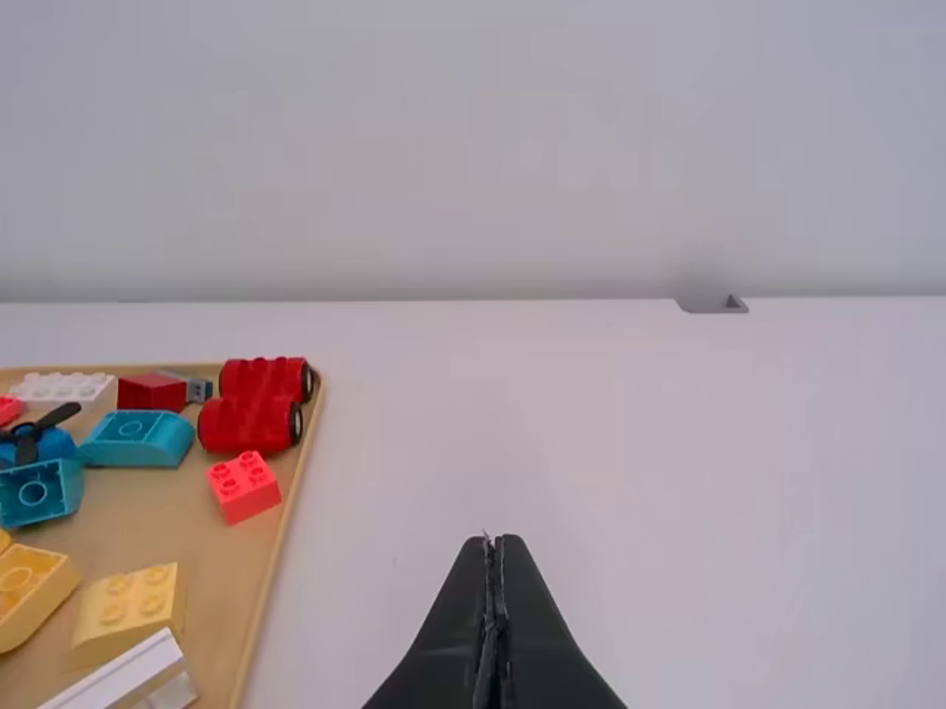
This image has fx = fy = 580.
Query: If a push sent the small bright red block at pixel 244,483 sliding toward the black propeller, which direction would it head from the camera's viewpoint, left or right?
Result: Left
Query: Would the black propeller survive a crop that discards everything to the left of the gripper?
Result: No
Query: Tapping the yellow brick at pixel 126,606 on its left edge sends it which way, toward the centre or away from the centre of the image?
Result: Toward the centre
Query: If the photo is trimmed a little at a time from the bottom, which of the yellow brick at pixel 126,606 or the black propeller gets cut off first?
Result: The yellow brick
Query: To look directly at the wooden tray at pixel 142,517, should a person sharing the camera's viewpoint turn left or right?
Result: Left
